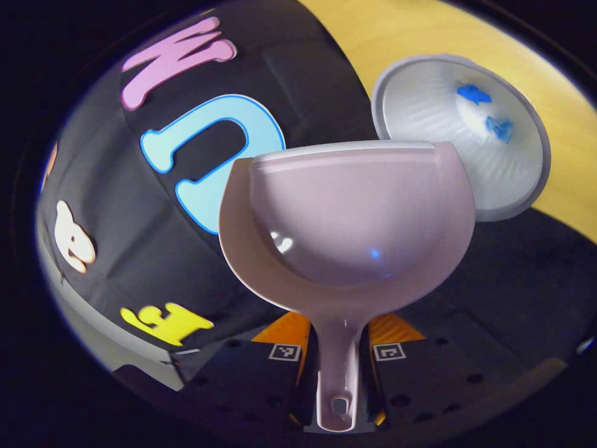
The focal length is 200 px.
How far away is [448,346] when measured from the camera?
0.167 feet

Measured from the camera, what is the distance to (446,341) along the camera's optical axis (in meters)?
0.055

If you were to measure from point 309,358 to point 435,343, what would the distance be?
5.8 centimetres

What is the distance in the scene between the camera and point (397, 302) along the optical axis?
9.9 cm

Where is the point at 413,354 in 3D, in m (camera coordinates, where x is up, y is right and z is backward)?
(-0.061, 0.043, -0.054)

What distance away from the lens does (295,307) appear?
11.5cm

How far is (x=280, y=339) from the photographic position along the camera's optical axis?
8.9cm

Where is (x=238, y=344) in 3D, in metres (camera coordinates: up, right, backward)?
(-0.062, -0.031, -0.074)

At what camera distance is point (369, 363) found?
58 mm

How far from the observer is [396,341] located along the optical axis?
74 millimetres

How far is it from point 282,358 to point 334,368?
40mm

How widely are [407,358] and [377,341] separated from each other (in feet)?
0.080

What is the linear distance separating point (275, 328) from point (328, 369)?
0.041 meters

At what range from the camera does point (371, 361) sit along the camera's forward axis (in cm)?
5.8

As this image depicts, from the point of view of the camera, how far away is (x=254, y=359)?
6.3 cm

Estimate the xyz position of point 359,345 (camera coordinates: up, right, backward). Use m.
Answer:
(-0.071, 0.028, -0.081)
